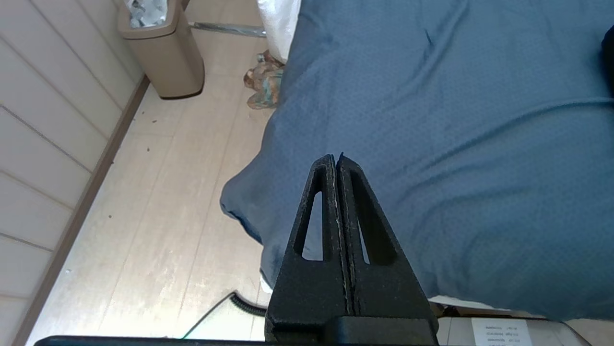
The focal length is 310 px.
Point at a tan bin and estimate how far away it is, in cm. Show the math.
Location: (163, 43)
Edge pixels: (137, 58), (193, 37)
Size in the image = √((193 - 137)² + (58 - 37)²) = 60 px
Actual size ≈ 21.9 cm
Distance = focal length × actual size / size in the image = 310 × 21.9 / 60 = 113.2 cm
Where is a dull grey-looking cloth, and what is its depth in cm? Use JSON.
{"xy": [451, 89], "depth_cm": 41.0}
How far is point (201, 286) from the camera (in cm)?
103.4
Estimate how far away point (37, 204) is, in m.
1.00
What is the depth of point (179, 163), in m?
1.23
